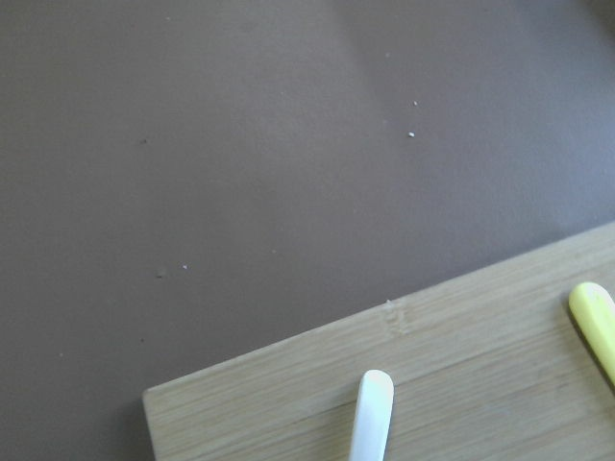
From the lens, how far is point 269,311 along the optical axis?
0.866ft

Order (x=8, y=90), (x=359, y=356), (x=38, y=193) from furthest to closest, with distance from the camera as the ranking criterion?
(x=8, y=90)
(x=38, y=193)
(x=359, y=356)

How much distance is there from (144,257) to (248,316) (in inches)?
3.03

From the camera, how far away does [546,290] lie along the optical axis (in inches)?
9.40

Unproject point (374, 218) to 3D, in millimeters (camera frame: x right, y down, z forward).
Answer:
(41, -7, 276)

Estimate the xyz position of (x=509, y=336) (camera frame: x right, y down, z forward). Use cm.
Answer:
(10.6, 5.7, 23.3)

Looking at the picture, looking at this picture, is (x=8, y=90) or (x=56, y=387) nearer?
(x=56, y=387)

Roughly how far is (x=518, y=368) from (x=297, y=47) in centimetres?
24.8

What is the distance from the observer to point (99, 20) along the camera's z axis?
0.336 meters

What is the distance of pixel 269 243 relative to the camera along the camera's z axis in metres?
0.276

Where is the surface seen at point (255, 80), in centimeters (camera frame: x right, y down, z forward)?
(-3.7, -10.4, 31.1)

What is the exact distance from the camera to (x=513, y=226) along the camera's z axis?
0.268 metres

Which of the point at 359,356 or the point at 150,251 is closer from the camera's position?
the point at 359,356

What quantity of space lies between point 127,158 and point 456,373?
0.244 m

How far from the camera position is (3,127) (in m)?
0.314

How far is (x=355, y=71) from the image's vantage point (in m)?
0.307

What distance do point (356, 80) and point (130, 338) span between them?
0.222 metres

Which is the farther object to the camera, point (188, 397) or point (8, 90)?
point (8, 90)

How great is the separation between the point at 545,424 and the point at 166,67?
12.67 inches

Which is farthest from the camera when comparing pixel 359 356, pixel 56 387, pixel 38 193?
pixel 38 193

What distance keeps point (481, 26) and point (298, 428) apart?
28.7 centimetres

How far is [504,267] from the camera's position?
245 millimetres

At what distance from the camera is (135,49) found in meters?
0.326
